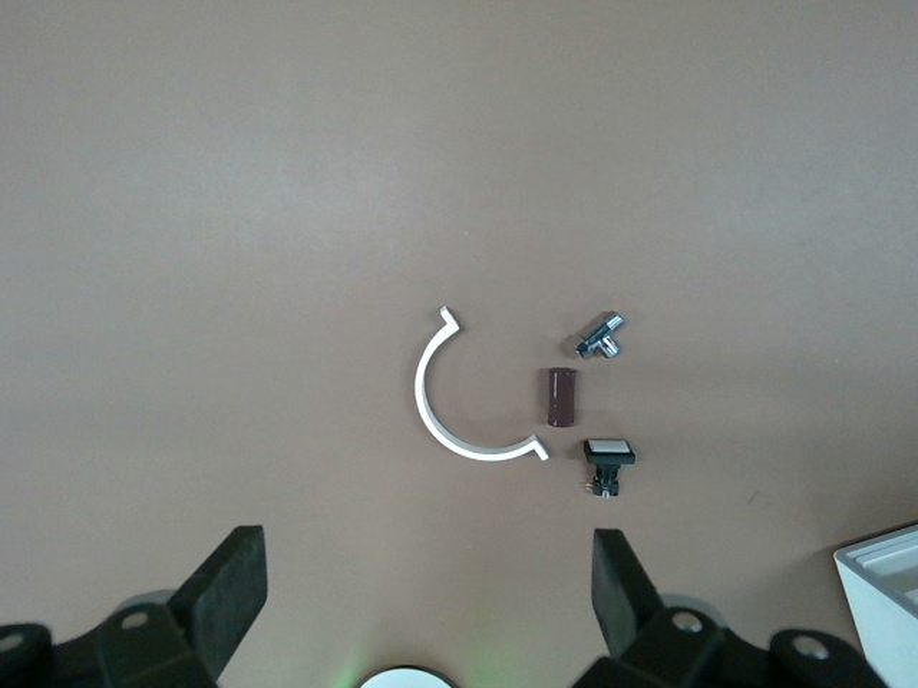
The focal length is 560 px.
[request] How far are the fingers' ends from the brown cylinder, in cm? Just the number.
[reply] 44.5
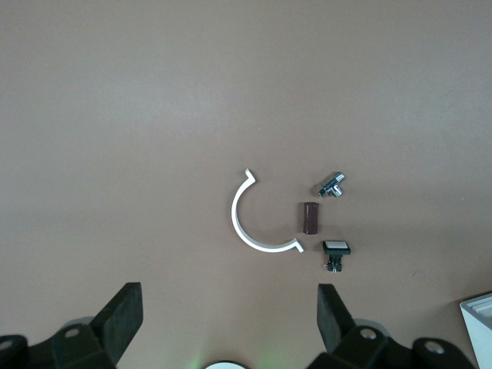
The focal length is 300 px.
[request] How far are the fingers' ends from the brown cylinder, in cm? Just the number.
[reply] 44.4
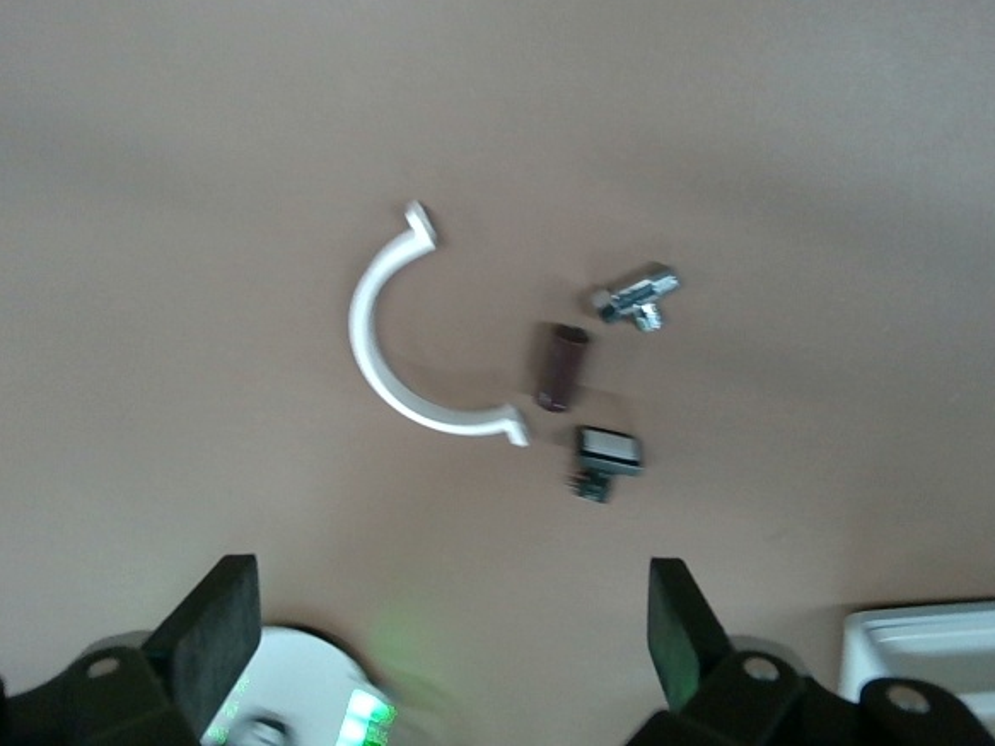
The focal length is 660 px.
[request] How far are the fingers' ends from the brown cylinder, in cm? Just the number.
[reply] 32.8
